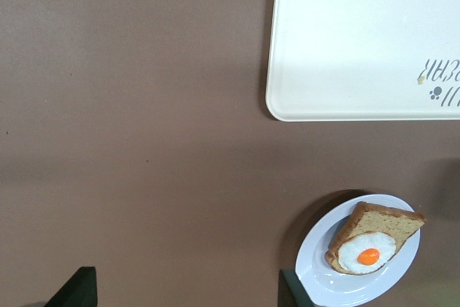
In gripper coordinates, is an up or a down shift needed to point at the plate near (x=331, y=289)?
Down
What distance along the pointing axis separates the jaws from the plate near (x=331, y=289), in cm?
34.7 centimeters
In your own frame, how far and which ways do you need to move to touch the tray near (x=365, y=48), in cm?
Right 22.1 centimeters, then up 20.2 centimeters, then forward 26.4 centimeters
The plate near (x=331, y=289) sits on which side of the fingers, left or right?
Right
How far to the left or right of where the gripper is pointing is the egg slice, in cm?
Right 26.0 centimeters
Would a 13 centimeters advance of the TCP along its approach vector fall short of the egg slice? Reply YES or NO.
YES
